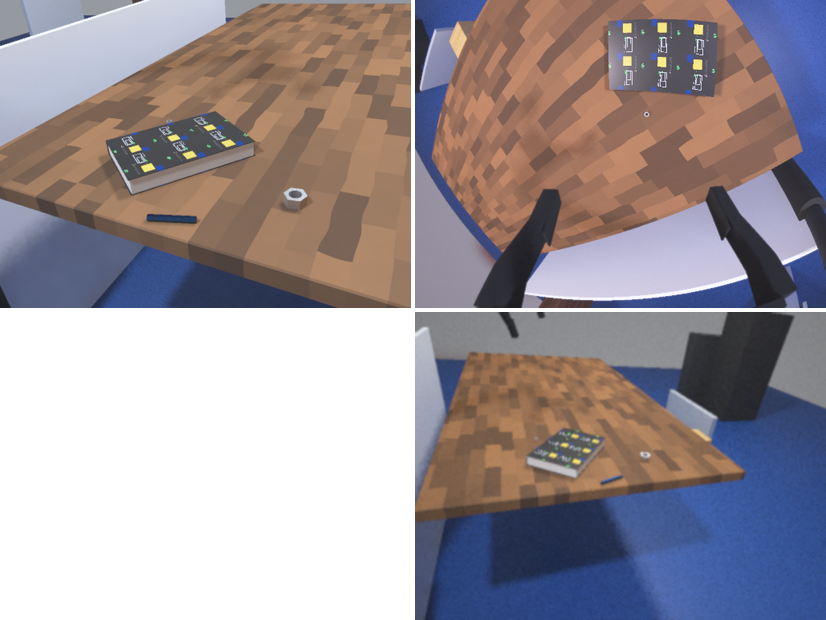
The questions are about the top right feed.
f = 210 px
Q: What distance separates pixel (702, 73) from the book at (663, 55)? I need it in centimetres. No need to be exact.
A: 8 centimeters
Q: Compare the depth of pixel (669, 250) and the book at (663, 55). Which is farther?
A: pixel (669, 250)
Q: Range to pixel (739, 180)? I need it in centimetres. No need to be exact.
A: 41 centimeters
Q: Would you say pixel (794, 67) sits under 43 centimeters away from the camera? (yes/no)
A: no
